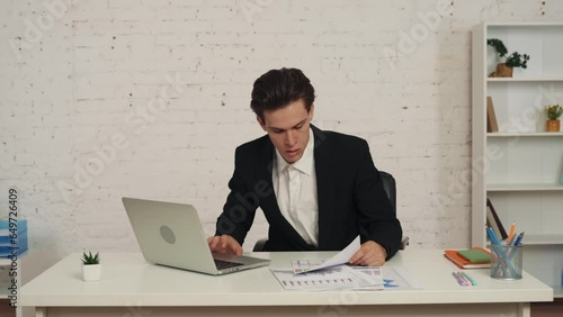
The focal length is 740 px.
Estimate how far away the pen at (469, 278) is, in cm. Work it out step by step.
Edges: (463, 271), (475, 285)
Actual size parallel to the image plane ≈ 5.6 cm
Apparent size = √((475 − 463)² + (285 − 271)²) = 18 px
Depth = focal length × actual size / apparent size = 740 × 5.6 / 18 = 230.2 cm
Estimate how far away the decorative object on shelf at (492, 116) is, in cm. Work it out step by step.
Edges: (490, 96), (491, 132)
Actual size parallel to the image plane ≈ 22.9 cm
Apparent size = √((491 − 490)² + (132 − 96)²) = 36 px
Depth = focal length × actual size / apparent size = 740 × 22.9 / 36 = 470.7 cm
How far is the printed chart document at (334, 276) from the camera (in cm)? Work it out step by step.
Edges: (277, 280), (381, 277)
Actual size parallel to the image plane ≈ 29.9 cm
Apparent size = √((381 − 277)² + (280 − 277)²) = 104 px
Depth = focal length × actual size / apparent size = 740 × 29.9 / 104 = 212.8 cm
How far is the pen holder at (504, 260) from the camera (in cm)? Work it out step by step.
Edges: (506, 245), (506, 279)
Actual size parallel to the image plane ≈ 10.0 cm
Apparent size = 279 − 245 = 34 px
Depth = focal length × actual size / apparent size = 740 × 10.0 / 34 = 217.6 cm
